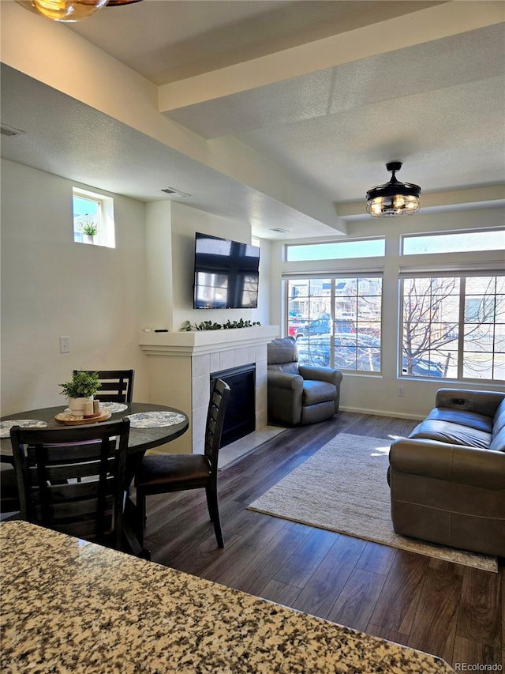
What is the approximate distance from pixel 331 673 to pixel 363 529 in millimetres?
2539

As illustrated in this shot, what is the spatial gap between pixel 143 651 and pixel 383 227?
19.8ft

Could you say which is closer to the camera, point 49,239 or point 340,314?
point 49,239

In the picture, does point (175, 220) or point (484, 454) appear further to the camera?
point (175, 220)

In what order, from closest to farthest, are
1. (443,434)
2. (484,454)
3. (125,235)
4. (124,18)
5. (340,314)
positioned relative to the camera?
(124,18)
(484,454)
(443,434)
(125,235)
(340,314)

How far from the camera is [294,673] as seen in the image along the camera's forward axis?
586 mm

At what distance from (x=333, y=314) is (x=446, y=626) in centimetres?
480

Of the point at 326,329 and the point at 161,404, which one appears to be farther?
the point at 326,329

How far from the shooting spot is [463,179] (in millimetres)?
4695

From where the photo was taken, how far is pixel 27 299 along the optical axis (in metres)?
3.07

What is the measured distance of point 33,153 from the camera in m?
2.81

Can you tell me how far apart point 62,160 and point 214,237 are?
1.86m

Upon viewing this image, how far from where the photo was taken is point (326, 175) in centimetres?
451

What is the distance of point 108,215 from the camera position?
3.85 meters

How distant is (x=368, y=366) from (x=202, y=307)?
294cm

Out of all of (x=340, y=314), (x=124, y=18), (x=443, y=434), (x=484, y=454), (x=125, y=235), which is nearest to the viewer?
(x=124, y=18)

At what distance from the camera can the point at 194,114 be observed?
262 centimetres

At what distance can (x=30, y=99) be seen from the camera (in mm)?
2094

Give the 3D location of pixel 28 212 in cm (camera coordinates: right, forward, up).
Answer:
(-160, 308, 89)

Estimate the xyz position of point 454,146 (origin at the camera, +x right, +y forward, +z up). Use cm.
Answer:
(175, 372, 165)

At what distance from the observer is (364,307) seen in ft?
20.6

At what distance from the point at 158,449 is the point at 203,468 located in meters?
1.70

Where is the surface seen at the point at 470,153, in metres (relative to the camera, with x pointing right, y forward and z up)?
(1.98, 3.89, 1.66)
